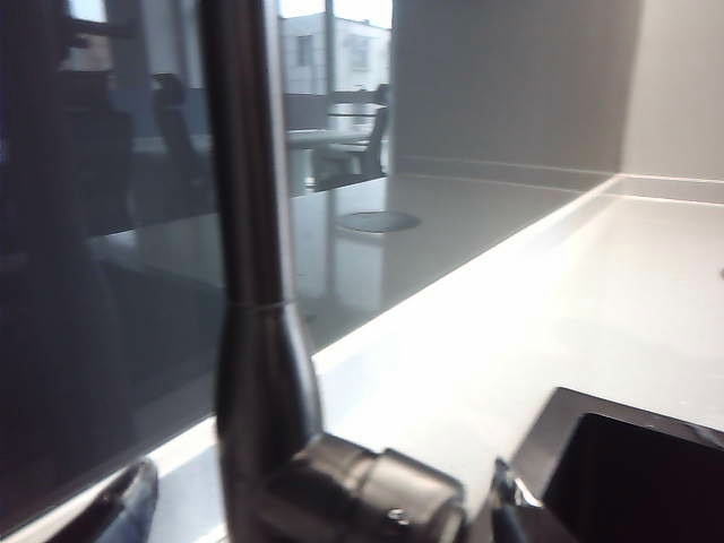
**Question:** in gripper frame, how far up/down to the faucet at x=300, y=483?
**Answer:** Down by 68 millimeters.

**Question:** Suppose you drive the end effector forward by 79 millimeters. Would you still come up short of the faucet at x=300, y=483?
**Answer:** No.

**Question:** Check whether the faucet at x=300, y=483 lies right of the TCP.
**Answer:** No.

